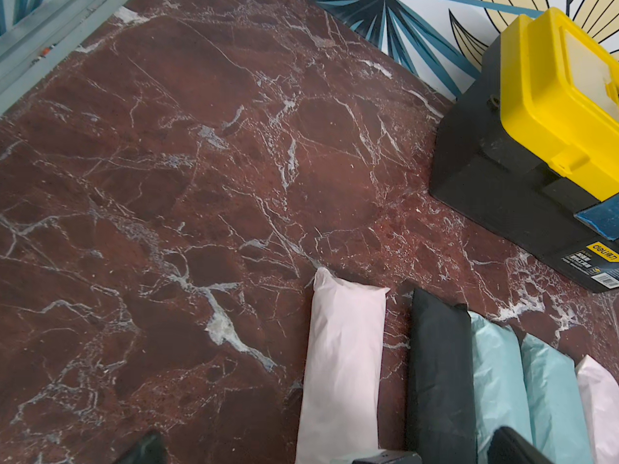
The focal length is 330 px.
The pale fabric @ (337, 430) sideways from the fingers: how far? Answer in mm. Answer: Right by 7 millimetres.
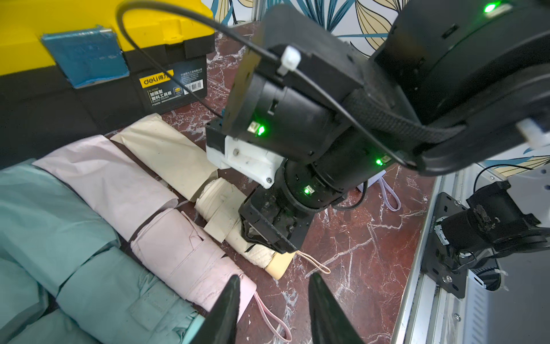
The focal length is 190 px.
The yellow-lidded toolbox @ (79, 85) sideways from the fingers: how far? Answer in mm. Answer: Left by 245 millimetres.
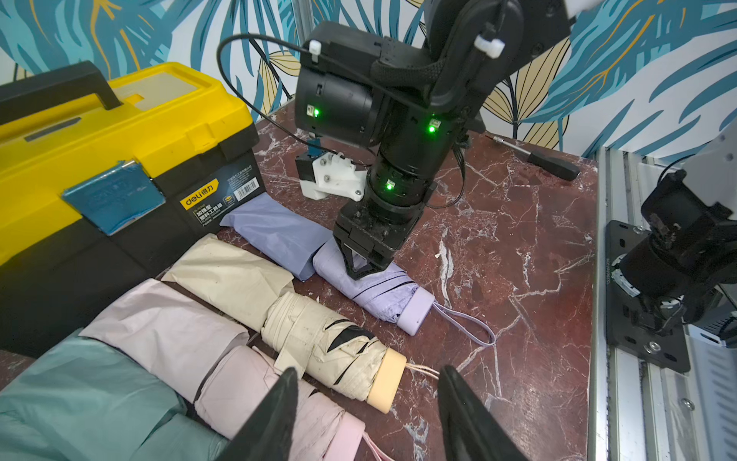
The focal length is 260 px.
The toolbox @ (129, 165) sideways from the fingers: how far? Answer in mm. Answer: Left by 253 millimetres.
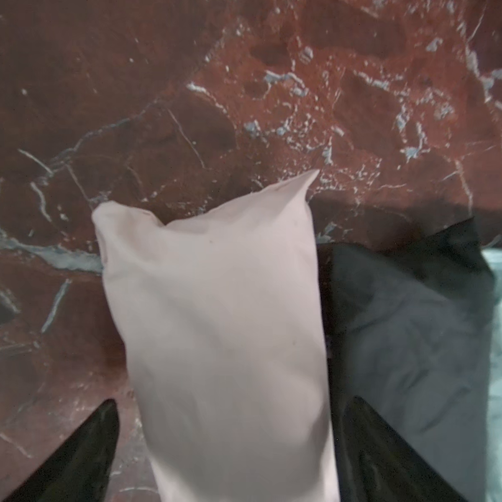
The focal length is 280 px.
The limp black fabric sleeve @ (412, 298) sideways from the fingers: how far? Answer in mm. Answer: Right by 66 millimetres.
